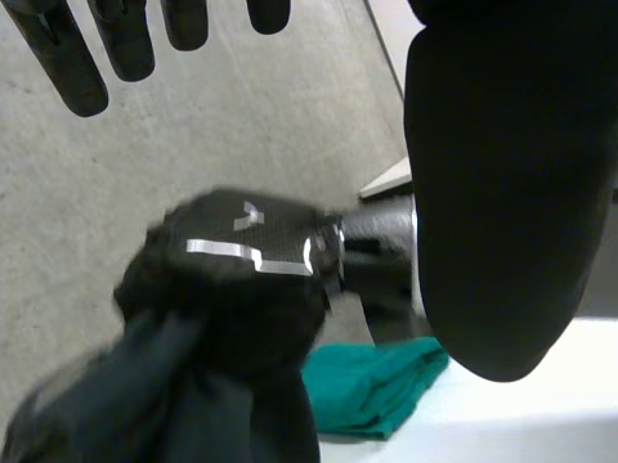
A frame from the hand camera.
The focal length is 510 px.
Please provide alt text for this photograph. A robot's wrist camera view shows black robotic hand parts above a grey floor, with a teal cloth on a white surface.
From the camera, how far is the folded green cloth near (374,386)? 58.7 cm
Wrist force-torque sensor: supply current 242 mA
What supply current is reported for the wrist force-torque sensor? 242 mA
For this image, determine the depth of the spot at (370,190). 180.3 cm
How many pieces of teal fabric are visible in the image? One
distance from camera to the spot at (74,138)? 80.7 cm
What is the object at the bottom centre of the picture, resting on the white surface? It is a folded teal-green cloth.
